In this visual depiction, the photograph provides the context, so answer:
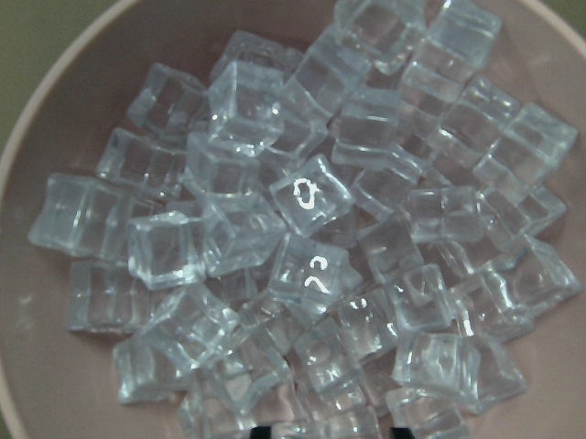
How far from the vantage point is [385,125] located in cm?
15.1

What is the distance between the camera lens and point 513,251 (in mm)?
160

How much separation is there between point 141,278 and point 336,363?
7.9 centimetres

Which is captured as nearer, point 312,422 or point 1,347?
point 1,347

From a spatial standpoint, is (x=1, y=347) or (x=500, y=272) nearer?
(x=1, y=347)

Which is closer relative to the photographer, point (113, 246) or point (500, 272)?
point (113, 246)

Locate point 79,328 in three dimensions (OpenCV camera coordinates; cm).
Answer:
(-7.2, 3.7, 14.1)

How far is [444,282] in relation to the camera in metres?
0.168

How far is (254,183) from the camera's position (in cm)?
15.3

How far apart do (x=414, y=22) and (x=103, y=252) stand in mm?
124

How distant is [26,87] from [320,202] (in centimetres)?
17.2

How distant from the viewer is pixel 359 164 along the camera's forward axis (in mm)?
157

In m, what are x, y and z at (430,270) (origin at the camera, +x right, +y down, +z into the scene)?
(0.054, 0.021, 0.166)

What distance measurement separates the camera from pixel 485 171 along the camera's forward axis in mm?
152

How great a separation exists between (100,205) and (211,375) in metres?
0.071

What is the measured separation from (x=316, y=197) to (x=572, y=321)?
0.103 metres

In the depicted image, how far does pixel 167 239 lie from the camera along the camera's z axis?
0.146 m

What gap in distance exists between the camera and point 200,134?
0.487 ft

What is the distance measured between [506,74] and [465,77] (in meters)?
0.013

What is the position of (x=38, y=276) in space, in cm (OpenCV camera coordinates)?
(-8.1, 1.9, 13.5)

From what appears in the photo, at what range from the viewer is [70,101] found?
0.129 m
